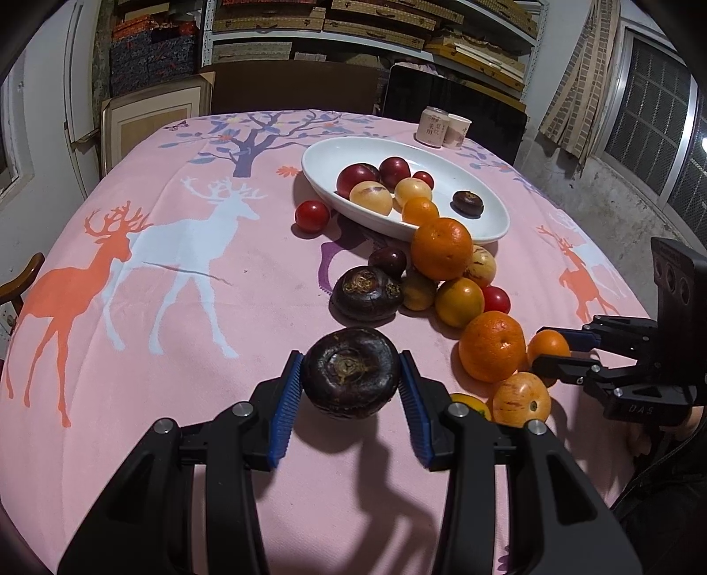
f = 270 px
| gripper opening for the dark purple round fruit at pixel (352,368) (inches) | 1.6 |
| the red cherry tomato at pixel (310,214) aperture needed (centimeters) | 3.0 |
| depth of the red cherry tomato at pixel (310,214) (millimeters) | 228 |
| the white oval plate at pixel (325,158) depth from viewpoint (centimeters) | 31.6 |
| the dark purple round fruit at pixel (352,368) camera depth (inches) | 4.2 |
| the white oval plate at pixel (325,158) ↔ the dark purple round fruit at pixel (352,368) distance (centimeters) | 29.1 |
